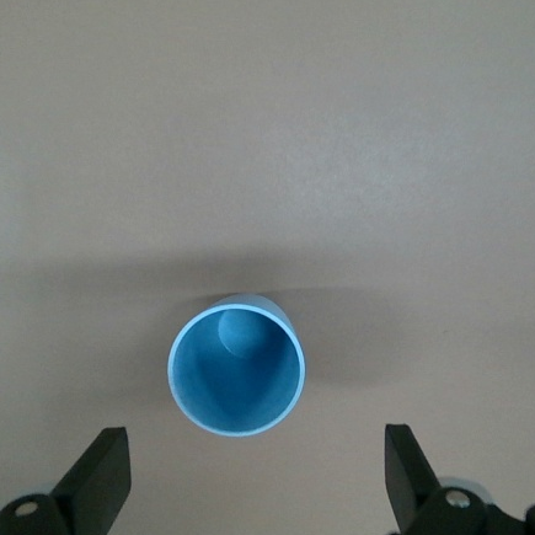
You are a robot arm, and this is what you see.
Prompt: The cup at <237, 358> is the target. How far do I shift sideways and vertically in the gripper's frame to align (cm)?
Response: Left: 2.6cm, down: 3.5cm.

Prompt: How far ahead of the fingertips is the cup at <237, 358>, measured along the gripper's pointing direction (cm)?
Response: 19.8cm.

